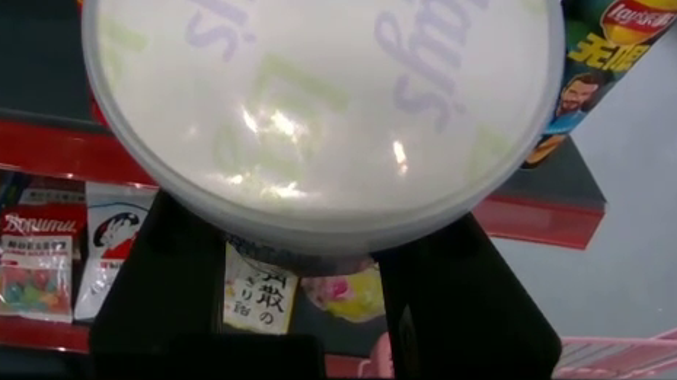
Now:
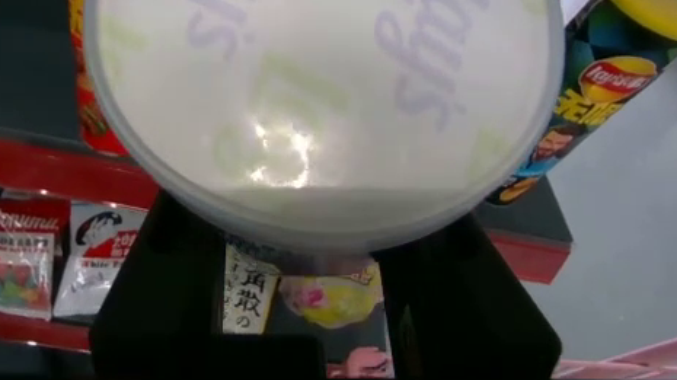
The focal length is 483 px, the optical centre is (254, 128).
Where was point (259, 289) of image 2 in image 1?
[282, 284]
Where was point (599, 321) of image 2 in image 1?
[636, 313]
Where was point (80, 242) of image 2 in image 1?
[98, 243]
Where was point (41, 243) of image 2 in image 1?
[59, 246]
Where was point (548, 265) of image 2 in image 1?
[580, 229]
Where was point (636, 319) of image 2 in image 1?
out of view
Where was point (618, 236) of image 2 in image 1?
[649, 225]
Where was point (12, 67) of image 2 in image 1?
[22, 54]
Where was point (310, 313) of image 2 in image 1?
[335, 307]
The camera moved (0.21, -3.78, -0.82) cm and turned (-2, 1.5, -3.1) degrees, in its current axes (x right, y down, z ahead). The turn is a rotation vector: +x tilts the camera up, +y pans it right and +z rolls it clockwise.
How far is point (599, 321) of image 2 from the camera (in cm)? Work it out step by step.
Same point in image 1: (636, 313)
Lens distortion: small
Without the rotation = (636, 313) rotated by (2, -1.5, 3.1) degrees = (601, 310)
Parallax in y = 310 - 321 = -11 px
Pixels from centre = 310 - 128 = 182 px
Depth = (focal length * move down - pixels from centre * move ahead) / parallax = (483 * (-3.78) - 182 * (-0.82)) / (-11) = (-1825.74 - (-149.24)) / (-11) = -1676.5 / (-11) = 152.4 cm
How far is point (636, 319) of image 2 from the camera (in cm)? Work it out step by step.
Same point in image 1: out of view, so can't triangulate
Depth ~ 154.6 cm
